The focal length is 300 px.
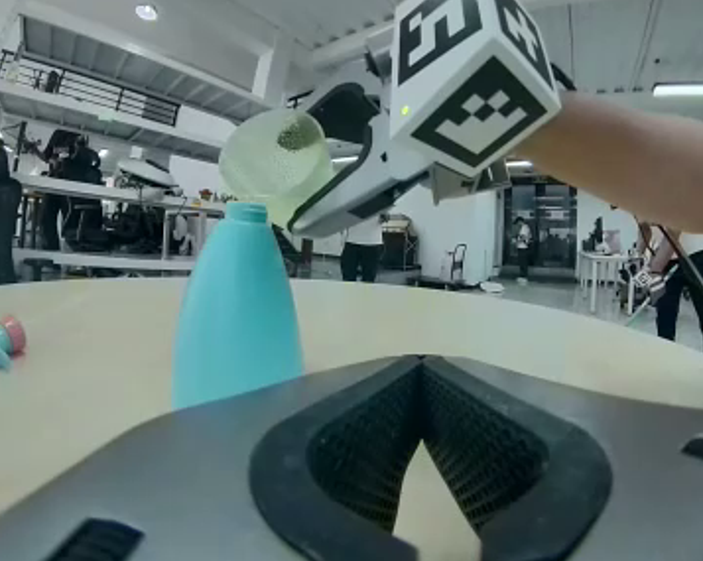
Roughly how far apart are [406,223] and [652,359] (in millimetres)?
5094

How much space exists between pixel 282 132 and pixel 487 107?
0.153m

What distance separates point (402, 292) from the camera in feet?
2.323

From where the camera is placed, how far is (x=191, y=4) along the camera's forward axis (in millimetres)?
1739

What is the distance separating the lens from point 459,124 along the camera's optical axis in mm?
115

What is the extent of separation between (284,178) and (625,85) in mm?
4227

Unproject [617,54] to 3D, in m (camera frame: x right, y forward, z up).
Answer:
(2.545, 1.586, 2.118)

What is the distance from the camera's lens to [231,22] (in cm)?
201.1

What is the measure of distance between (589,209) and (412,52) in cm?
616.0

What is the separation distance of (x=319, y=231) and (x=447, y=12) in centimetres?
15.7

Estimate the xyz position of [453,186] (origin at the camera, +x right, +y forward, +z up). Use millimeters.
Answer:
(62, 168, 57)

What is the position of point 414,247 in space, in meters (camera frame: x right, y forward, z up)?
(1.159, 5.393, 0.605)

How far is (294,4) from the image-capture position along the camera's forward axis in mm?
1957

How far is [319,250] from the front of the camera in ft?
20.059

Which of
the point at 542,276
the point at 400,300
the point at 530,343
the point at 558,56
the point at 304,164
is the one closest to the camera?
the point at 304,164

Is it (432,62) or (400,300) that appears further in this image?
(400,300)

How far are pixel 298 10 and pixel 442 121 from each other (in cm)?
309.1

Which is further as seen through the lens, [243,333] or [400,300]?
[400,300]

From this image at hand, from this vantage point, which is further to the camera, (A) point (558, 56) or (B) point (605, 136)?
(A) point (558, 56)

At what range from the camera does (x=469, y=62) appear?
85 millimetres

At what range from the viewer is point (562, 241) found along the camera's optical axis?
4.724m

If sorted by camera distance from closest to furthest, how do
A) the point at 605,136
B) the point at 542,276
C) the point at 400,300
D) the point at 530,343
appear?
1. the point at 605,136
2. the point at 530,343
3. the point at 400,300
4. the point at 542,276

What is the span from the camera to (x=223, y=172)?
20.4 cm
